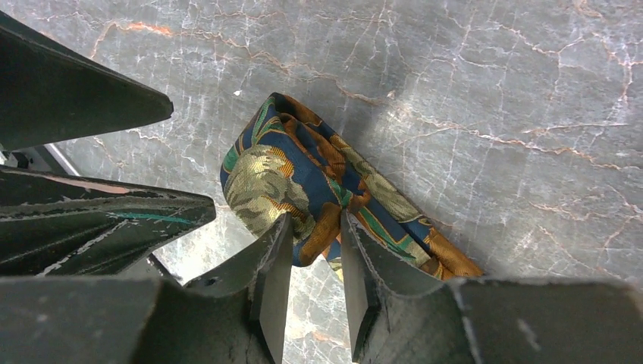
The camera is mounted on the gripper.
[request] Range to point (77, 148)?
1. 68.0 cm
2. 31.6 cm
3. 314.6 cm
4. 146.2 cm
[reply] 2
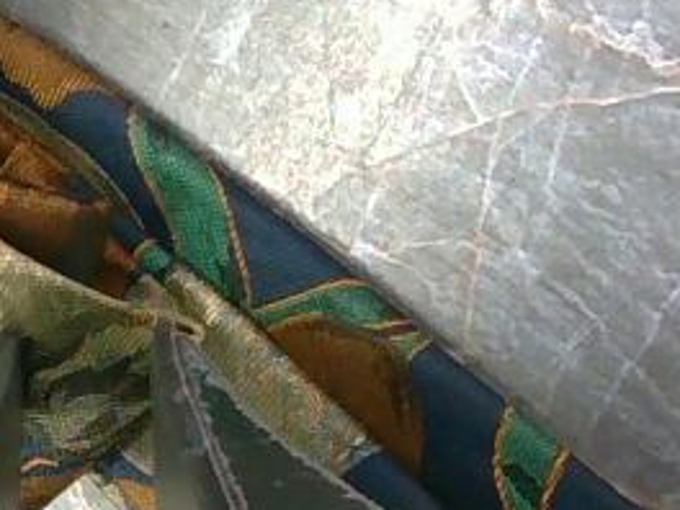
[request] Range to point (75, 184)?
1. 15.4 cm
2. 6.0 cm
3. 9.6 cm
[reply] 1
